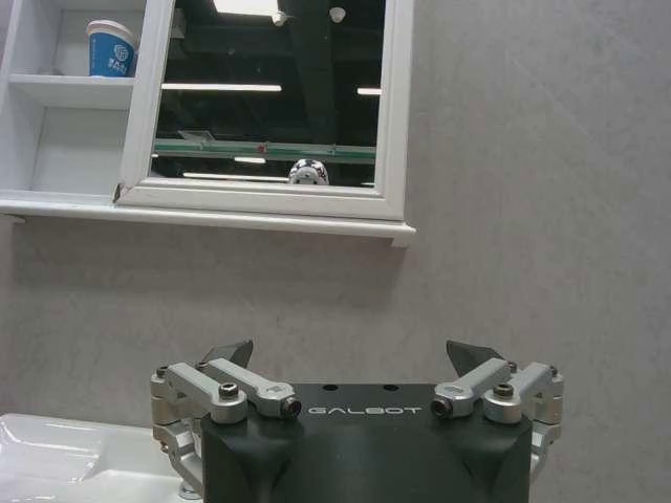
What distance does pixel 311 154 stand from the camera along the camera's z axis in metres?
0.686

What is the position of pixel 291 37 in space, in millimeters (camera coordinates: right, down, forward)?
(-66, -387, 716)

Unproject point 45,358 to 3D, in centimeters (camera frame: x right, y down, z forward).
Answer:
(-54.3, 19.6, 77.6)

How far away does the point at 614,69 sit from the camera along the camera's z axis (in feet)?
2.461

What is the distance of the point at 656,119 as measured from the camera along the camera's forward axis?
2.399 feet

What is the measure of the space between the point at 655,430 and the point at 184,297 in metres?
0.841

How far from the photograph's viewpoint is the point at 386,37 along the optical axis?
68.5 cm

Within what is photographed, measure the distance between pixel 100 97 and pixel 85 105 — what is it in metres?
0.057

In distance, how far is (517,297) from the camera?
71.3cm

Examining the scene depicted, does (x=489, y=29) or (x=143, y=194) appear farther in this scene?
(x=489, y=29)

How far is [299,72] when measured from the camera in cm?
70.7

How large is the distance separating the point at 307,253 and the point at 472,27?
21.39 inches

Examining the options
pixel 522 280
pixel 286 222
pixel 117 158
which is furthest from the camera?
pixel 117 158

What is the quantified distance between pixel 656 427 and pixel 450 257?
43.1 centimetres

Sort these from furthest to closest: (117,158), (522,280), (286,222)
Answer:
(117,158) → (522,280) → (286,222)

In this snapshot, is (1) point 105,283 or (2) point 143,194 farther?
(1) point 105,283

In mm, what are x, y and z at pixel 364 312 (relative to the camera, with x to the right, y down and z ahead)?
(62, 101, 733)

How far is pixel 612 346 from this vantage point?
688 millimetres

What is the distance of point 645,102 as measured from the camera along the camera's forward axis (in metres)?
0.737

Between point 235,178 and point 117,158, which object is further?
point 117,158

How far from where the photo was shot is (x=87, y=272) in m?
0.791

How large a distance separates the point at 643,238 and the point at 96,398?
1026 mm

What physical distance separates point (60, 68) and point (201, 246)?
50.0cm
